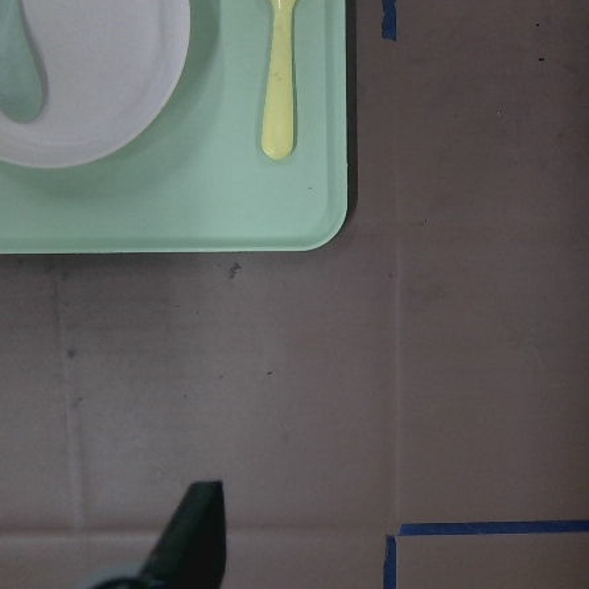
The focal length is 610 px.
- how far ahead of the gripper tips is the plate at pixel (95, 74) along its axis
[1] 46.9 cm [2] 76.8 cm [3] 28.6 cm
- [3]
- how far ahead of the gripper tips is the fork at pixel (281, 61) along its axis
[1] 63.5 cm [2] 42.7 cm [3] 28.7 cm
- [3]
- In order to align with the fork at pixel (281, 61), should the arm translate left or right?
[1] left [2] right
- [1]
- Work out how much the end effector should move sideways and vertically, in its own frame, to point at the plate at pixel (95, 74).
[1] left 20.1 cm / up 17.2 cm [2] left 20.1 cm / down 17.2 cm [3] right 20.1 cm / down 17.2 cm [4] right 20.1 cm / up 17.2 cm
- [1]
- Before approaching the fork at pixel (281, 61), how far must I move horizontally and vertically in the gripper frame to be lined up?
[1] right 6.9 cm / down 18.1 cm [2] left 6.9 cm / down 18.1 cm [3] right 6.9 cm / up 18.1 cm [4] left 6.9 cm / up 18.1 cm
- [4]
